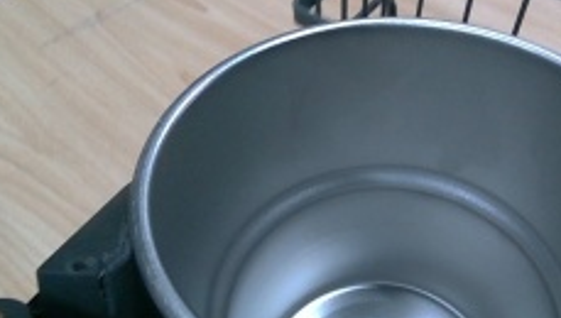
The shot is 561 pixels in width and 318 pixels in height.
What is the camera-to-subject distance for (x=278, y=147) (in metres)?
0.096

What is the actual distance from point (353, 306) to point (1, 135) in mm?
276

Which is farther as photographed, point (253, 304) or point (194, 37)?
point (194, 37)

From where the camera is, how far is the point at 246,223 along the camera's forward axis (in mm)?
98

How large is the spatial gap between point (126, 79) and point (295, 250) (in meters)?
0.268

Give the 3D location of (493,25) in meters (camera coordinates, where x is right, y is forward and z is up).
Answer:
(0.150, 0.360, 0.094)

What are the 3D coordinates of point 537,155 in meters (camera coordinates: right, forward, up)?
(0.045, 0.088, 0.001)

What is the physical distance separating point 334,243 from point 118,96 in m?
0.257

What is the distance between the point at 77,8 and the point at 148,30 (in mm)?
60

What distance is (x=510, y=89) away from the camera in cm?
8.7

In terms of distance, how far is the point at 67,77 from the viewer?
1.169 feet

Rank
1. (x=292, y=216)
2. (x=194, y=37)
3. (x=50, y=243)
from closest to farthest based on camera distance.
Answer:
(x=292, y=216), (x=50, y=243), (x=194, y=37)

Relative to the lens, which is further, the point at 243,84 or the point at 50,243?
the point at 50,243

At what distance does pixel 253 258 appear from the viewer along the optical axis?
0.102 meters

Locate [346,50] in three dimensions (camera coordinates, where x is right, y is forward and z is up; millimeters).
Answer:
(11, 90, 19)

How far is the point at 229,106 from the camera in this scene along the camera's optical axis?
86 mm

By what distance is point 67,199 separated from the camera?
299 mm

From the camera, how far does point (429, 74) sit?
92mm

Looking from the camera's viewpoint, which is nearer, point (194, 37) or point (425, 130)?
point (425, 130)

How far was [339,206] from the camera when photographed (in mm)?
112

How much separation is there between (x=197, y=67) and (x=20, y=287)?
0.532ft

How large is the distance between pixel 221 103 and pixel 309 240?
4.2 cm

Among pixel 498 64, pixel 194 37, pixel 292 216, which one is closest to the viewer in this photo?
pixel 498 64
